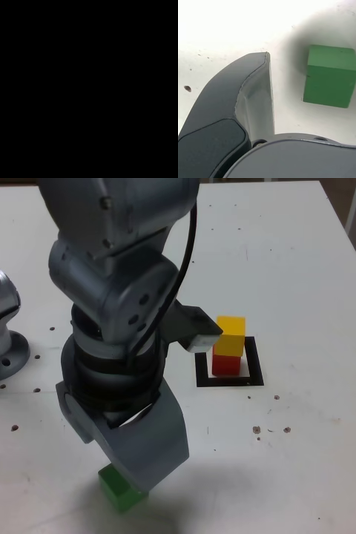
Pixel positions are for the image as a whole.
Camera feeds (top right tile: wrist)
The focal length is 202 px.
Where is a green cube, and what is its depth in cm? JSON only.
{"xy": [331, 75], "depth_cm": 16.1}
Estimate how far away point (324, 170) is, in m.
0.052
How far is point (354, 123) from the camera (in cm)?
23.4
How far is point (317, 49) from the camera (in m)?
0.183
